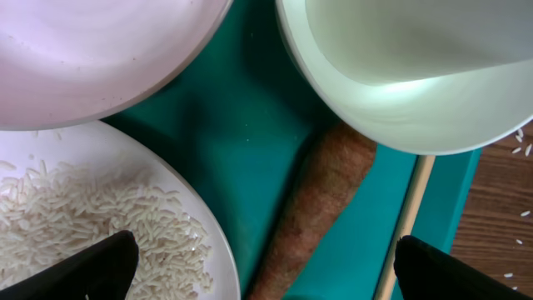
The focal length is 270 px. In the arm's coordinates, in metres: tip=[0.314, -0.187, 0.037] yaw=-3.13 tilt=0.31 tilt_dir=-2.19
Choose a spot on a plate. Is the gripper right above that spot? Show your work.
Plate: at (89, 142)
Where the gripper would land: (250, 202)
Gap right in the picture ≈ -0.068 m
Gap up in the picture ≈ 0.032 m
Picture right, in the arm's axes = (cos(yaw), sin(yaw)) = (cos(-3.13), sin(-3.13)) = (-1.000, -0.012)
Picture up, in the arm's axes = (-sin(yaw), cos(yaw)) = (0.012, -1.000)
Move = gap right × picture right + gap up × picture up = -0.068 × (-1.000, -0.012) + 0.032 × (0.012, -1.000) = (0.068, -0.031) m
Target = tip + move = (0.314, -0.187) + (0.068, -0.031) = (0.382, -0.218) m
Distance to move = √(0.068² + (-0.031)²) = 0.075 m
Lined up (within 0.02 m)? 0.075 ≥ 0.02, so no
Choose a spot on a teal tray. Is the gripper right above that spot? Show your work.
Teal tray: at (231, 122)
Where the gripper would land: (250, 202)
Gap right in the picture ≈ -0.009 m
Gap up in the picture ≈ 0.040 m
Picture right, in the arm's axes = (cos(yaw), sin(yaw)) = (cos(-3.13), sin(-3.13)) = (-1.000, -0.012)
Picture up, in the arm's axes = (-sin(yaw), cos(yaw)) = (0.012, -1.000)
Move = gap right × picture right + gap up × picture up = -0.009 × (-1.000, -0.012) + 0.040 × (0.012, -1.000) = (0.009, -0.040) m
Target = tip + move = (0.314, -0.187) + (0.009, -0.040) = (0.323, -0.227) m
Distance to move = √(0.009² + (-0.040)²) = 0.041 m
Lined up (within 0.02 m)? 0.041 ≥ 0.02, so no
